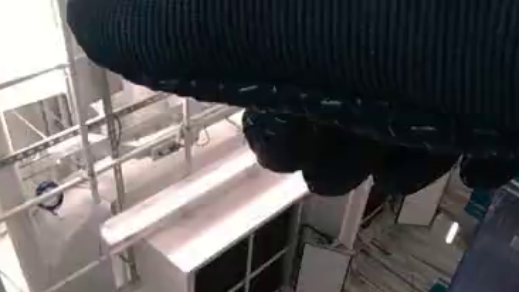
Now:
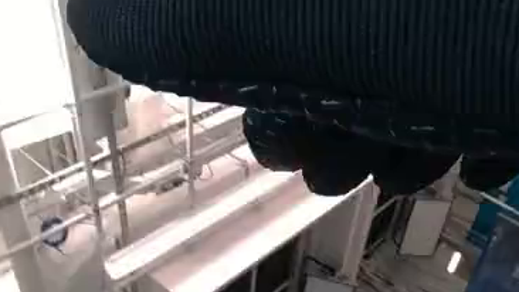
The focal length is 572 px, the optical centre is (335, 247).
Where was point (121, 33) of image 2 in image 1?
on the gripper
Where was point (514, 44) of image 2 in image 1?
on the gripper
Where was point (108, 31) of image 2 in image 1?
on the gripper
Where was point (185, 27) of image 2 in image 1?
on the gripper
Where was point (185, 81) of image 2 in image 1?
on the gripper
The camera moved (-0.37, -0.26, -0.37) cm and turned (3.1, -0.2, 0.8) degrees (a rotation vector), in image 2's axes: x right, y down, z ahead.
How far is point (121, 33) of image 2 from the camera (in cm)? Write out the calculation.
In image 1: it moves with the camera, so can't triangulate
Depth by eye ≈ 8.0 cm
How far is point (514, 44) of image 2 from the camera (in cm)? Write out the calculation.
In image 1: it moves with the camera, so can't triangulate
Depth by eye ≈ 5.9 cm
